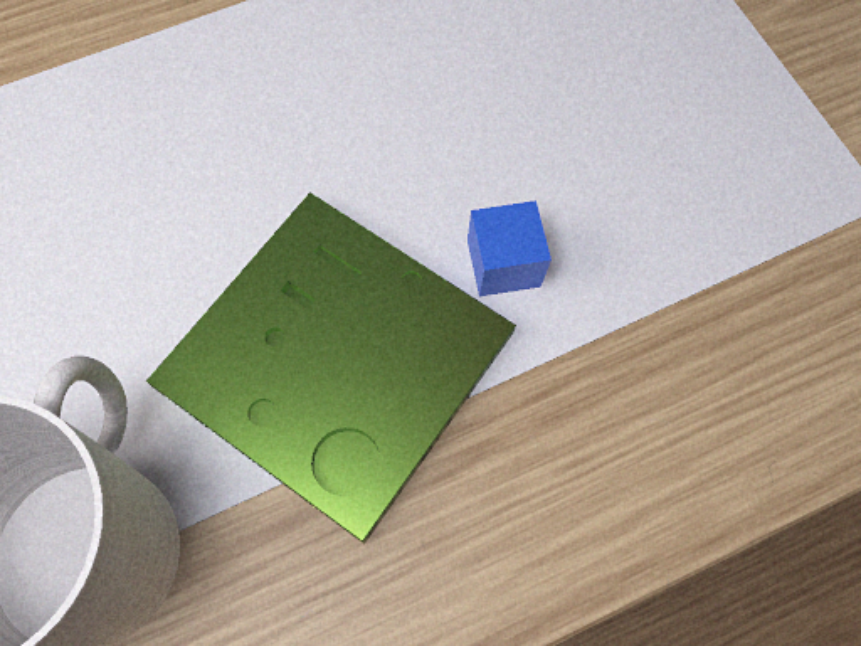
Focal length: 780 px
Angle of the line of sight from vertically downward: 21 deg
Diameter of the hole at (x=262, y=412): 1.3 cm
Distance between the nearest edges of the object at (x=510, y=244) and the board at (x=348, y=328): 0.7 cm
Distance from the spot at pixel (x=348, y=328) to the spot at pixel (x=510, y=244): 8.9 cm
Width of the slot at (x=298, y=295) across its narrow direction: 0.7 cm
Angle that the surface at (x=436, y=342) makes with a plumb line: 90 deg
